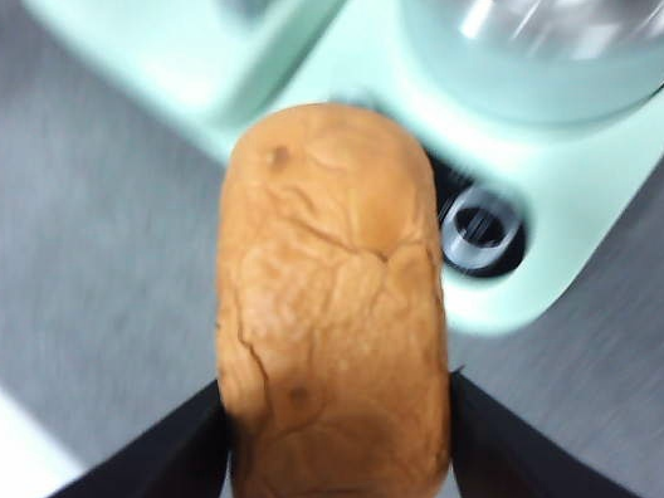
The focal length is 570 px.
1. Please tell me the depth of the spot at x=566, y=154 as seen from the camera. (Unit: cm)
28.6 cm.
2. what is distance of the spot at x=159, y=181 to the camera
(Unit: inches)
15.3 in.
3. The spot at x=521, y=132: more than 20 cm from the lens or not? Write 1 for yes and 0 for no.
1
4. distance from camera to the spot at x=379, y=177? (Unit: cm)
10.7 cm.
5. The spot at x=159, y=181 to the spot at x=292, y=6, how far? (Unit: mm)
158 mm.
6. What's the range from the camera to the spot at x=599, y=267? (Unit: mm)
328 mm.
